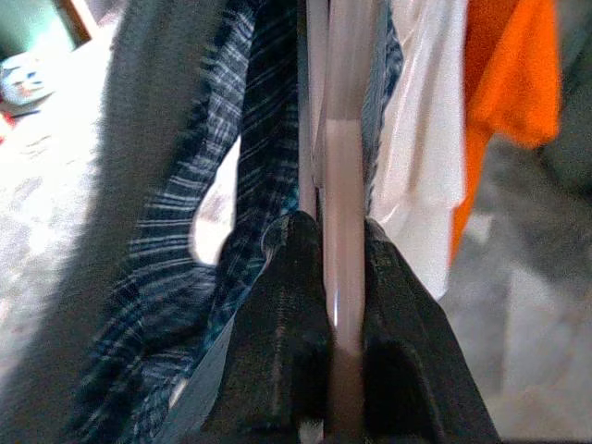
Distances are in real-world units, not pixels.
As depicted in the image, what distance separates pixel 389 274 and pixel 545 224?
3.557ft

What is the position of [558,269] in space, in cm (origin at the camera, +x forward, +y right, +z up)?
(88.5, 61.9, -12.2)

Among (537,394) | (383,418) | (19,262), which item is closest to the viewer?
(383,418)

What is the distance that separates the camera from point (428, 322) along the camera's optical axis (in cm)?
6.2

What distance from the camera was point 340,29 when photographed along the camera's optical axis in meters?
0.066

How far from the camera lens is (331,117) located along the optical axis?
7.4 cm

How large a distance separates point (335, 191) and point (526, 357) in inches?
36.11

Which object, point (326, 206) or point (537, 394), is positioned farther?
point (537, 394)

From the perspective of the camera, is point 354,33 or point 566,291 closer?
point 354,33

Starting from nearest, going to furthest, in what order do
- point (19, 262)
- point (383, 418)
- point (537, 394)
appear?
point (383, 418) → point (537, 394) → point (19, 262)

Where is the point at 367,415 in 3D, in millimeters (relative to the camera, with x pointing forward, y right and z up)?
(62, 12, -33)

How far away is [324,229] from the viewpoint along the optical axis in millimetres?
71

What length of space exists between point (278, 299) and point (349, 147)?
3.2 cm

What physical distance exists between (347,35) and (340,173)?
0.080ft

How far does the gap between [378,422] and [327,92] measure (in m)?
0.059

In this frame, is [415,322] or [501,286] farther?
[501,286]

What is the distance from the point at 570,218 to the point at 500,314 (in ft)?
1.124

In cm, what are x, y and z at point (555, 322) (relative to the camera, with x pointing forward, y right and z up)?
(82.4, 56.9, -22.9)

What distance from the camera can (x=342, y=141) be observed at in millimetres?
73

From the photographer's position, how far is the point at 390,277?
0.221 feet

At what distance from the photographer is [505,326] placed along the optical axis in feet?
2.721

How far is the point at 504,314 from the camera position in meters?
0.843

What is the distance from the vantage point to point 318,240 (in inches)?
2.98
